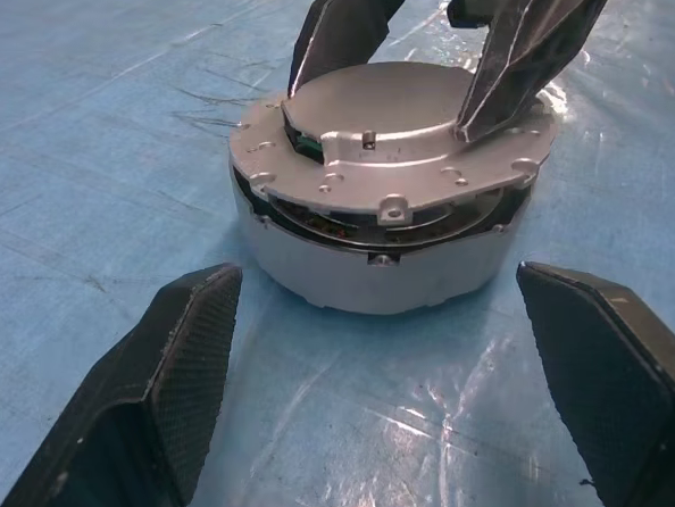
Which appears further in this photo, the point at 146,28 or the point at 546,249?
the point at 146,28

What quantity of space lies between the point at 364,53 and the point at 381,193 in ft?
0.249

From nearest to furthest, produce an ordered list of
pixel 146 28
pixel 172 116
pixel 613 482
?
pixel 613 482 < pixel 172 116 < pixel 146 28

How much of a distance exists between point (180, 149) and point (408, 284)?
128 mm

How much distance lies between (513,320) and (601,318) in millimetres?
67

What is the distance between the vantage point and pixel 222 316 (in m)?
0.093

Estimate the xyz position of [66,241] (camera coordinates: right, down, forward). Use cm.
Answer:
(-9.5, -0.4, 15.6)

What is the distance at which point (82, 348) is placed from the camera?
127 mm

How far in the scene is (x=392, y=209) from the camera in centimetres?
9.9

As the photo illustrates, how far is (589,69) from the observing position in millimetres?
264

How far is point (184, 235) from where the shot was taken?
0.522 ft

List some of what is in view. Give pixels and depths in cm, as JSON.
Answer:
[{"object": "motor housing", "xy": [366, 262], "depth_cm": 11.4}]

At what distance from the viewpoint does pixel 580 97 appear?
0.241 meters

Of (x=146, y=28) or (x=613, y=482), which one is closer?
(x=613, y=482)

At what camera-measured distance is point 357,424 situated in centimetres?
11.6

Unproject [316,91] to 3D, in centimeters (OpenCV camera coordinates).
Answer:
(-0.6, -4.9, 13.5)

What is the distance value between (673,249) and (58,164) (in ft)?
0.798

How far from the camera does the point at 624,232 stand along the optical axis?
0.551 ft
